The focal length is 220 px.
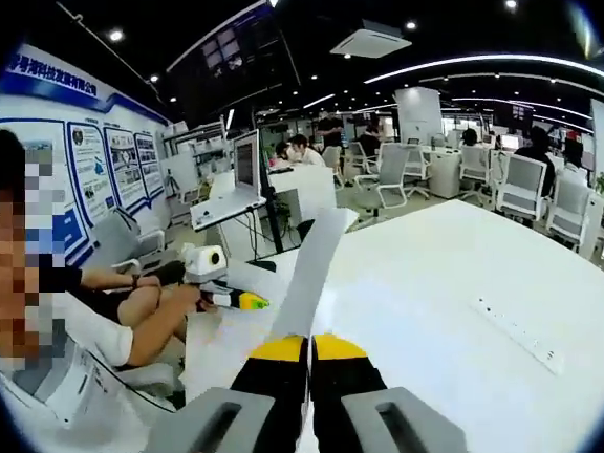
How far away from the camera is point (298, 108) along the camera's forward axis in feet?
16.806

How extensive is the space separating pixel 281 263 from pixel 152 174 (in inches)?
149.91

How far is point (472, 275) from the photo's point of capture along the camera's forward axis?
42.0 cm

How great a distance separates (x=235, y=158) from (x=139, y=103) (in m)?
3.566

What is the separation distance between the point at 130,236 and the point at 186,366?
189.1cm

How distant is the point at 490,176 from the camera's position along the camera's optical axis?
244.0 centimetres

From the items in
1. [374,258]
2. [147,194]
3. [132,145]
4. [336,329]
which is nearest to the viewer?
[336,329]

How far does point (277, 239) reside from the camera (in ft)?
3.265

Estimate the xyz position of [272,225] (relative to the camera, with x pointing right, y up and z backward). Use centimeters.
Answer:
(-13.4, 0.3, -98.7)

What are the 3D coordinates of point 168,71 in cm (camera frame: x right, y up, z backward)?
(-61.3, 71.6, -68.3)

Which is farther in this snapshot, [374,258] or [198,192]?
[198,192]

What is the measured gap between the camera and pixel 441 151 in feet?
9.775

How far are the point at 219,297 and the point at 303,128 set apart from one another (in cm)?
557.1

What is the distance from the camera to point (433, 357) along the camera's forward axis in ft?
0.885

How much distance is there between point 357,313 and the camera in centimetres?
40.8

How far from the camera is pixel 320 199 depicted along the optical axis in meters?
2.248

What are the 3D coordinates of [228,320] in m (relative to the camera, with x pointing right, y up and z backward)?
(-0.165, -0.206, -0.438)

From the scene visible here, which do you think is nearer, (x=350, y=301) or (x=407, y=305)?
(x=407, y=305)

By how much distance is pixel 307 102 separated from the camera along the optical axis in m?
5.084

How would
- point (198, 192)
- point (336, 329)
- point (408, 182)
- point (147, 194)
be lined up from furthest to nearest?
point (198, 192) → point (408, 182) → point (147, 194) → point (336, 329)

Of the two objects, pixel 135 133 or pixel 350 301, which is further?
pixel 135 133

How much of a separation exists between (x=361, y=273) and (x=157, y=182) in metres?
4.170

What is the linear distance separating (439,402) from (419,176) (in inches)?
130.95
